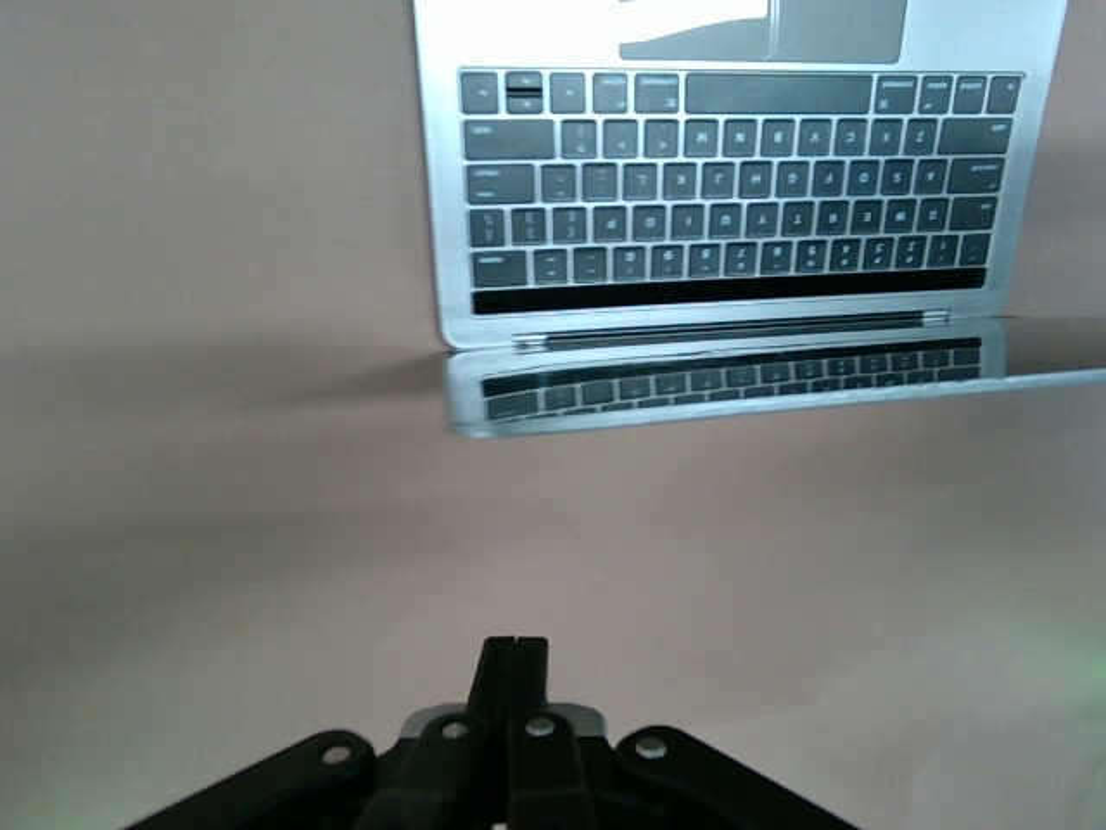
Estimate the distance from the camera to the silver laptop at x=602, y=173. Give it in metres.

0.302m

